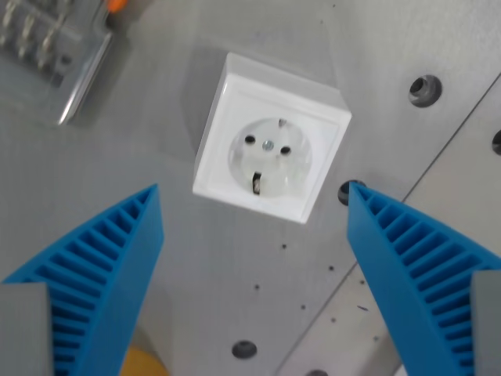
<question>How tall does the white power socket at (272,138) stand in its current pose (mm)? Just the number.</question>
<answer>51</answer>
